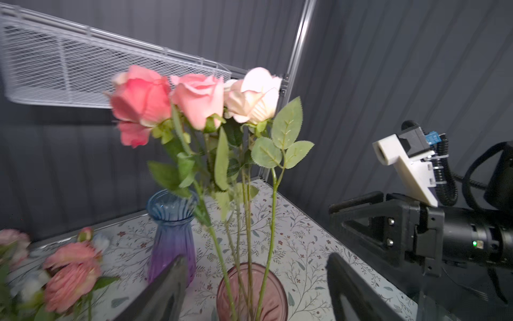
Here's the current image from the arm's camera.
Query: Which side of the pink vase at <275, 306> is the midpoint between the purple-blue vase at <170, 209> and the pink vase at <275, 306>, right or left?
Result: left
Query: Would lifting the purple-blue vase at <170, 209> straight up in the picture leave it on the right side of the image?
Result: no
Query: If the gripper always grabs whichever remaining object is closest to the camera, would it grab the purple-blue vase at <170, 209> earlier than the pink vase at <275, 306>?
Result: no
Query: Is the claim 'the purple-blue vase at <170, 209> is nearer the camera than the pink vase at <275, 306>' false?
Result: yes
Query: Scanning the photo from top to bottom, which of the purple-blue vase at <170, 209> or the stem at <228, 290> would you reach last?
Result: the stem
